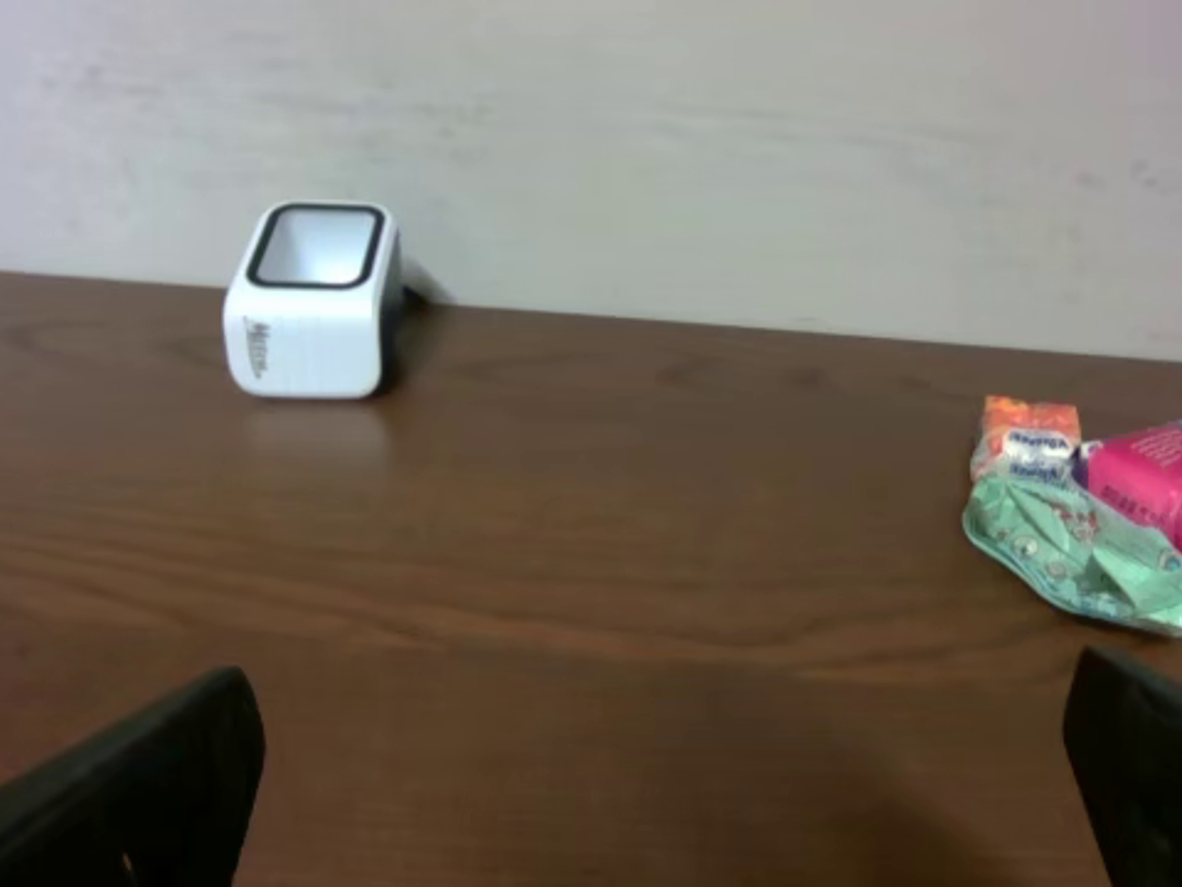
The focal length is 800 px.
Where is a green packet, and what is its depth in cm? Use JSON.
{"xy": [1101, 565], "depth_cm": 33.0}
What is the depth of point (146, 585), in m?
0.342
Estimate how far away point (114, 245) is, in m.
0.612
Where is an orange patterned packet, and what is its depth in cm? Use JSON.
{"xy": [1030, 432], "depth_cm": 43.8}
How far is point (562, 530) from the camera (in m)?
0.394
